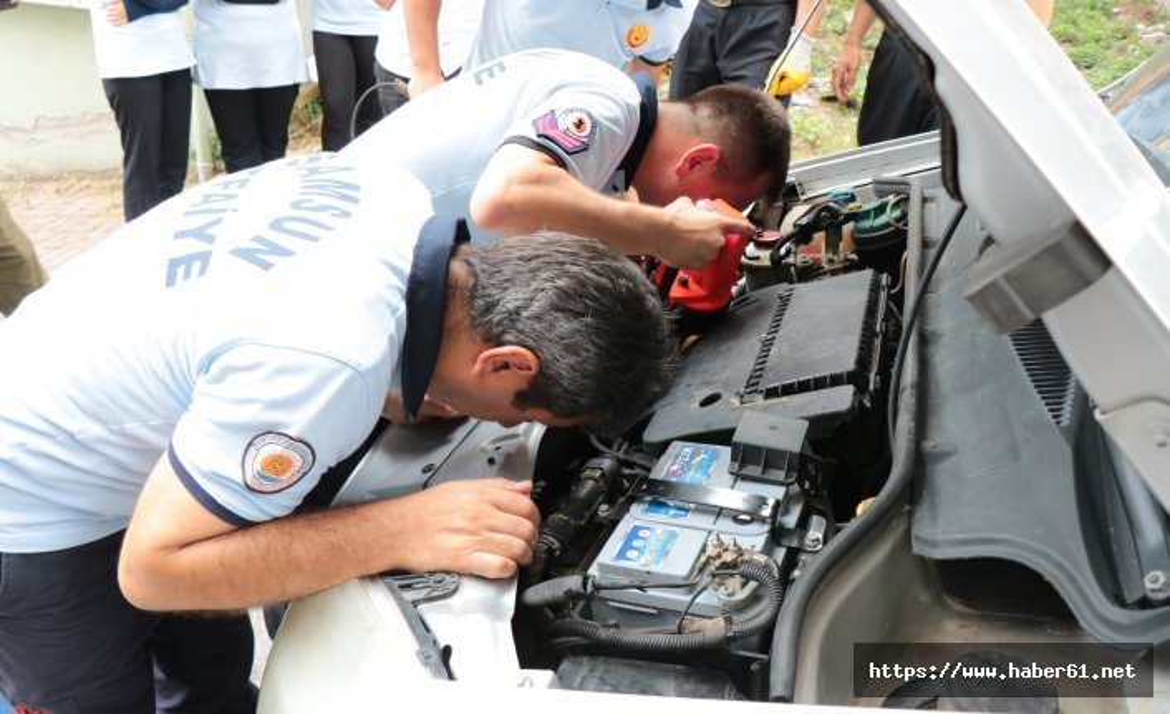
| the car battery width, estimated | 0.24 meters |
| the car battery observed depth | 1.76 meters |
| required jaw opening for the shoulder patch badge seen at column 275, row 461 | 0.08 meters |
